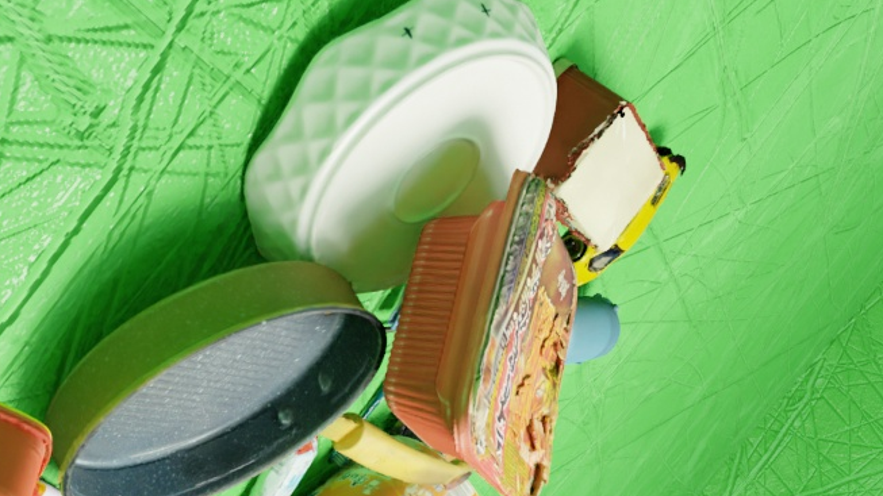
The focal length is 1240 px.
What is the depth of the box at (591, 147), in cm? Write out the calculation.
Edge pixels: (556, 89), (663, 176)
True size ≈ 10.0 cm
Apparent size = √((663 - 556)² + (176 - 89)²) = 138 px
Distance from the camera = focal length × true size / apparent size = 1240 × 10.0 / 138 = 89.9 cm
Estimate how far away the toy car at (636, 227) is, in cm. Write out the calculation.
Edge pixels: (574, 262), (685, 160)
True size ≈ 13.2 cm
Apparent size = √((685 - 574)² + (262 - 160)²) = 151 px
Distance from the camera = focal length × true size / apparent size = 1240 × 13.2 / 151 = 108.4 cm
